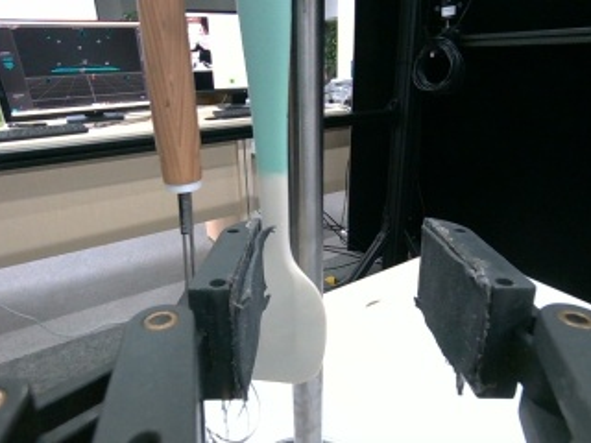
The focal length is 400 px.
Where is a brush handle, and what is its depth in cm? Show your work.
Location: (159, 56)
Edges: (150, 98), (194, 92)
Size in the image = sqrt((194 - 150)^2 + (98 - 92)^2) = 44 px
Physical size ≈ 1.7 cm
Distance = focal length * physical size / size in the image = 400 * 1.7 / 44 = 15.5 cm
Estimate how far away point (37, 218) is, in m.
1.293
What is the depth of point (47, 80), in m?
1.439
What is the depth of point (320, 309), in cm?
15.7
